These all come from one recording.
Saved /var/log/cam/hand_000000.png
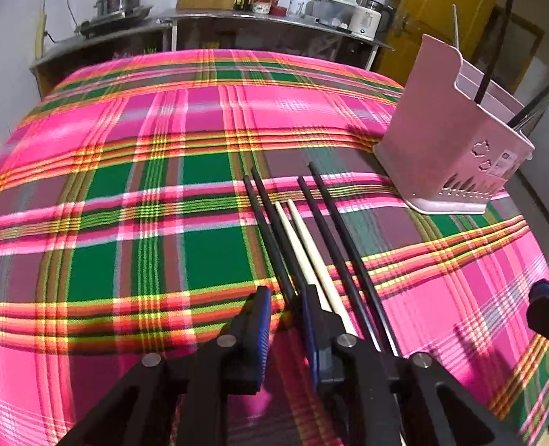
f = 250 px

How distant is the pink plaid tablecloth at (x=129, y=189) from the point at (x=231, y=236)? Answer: approximately 8.6 centimetres
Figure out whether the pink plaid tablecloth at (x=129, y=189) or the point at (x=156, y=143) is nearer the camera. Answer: the pink plaid tablecloth at (x=129, y=189)
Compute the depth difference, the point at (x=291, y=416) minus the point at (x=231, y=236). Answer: approximately -5.6 centimetres
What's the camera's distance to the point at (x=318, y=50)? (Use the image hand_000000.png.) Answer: approximately 125.5 centimetres
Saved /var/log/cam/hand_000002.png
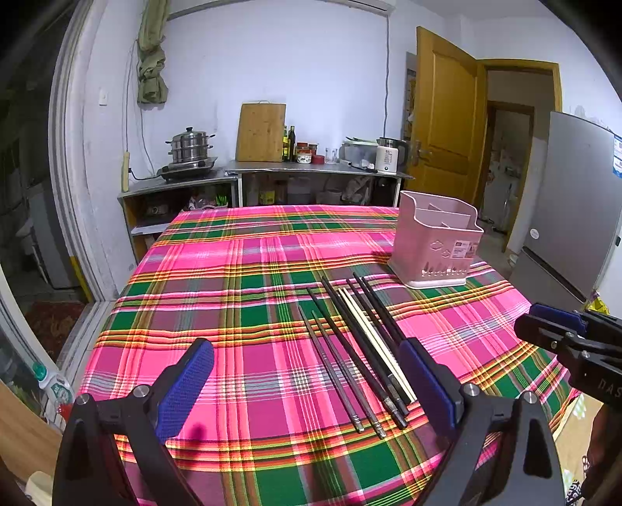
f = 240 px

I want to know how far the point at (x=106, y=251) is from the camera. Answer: approximately 96.5 centimetres
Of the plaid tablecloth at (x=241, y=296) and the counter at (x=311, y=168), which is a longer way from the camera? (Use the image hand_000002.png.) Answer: the counter
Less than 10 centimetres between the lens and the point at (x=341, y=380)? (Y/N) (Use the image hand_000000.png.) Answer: Y
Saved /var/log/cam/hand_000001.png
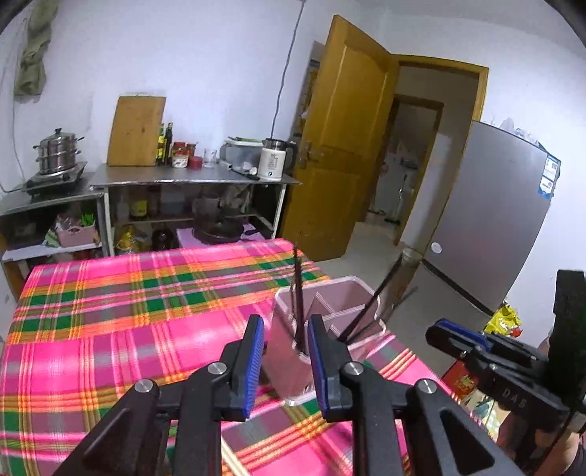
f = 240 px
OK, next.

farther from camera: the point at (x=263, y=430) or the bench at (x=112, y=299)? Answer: the bench at (x=112, y=299)
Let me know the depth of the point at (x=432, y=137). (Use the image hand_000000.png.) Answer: approximately 16.4 centimetres
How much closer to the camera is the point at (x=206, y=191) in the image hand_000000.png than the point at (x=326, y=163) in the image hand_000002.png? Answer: 139.9 centimetres
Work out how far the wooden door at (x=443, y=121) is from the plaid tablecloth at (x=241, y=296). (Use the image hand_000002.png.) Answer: approximately 187.7 centimetres
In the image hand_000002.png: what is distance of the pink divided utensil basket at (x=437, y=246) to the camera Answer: approximately 33.5 centimetres
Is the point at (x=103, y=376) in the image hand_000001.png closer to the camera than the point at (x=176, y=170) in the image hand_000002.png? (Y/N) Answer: Y
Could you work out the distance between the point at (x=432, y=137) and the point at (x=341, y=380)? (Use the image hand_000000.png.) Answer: approximately 18.9 centimetres
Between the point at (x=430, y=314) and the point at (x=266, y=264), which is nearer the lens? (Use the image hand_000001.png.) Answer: the point at (x=266, y=264)
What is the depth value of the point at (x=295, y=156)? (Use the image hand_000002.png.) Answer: approximately 156.7 centimetres
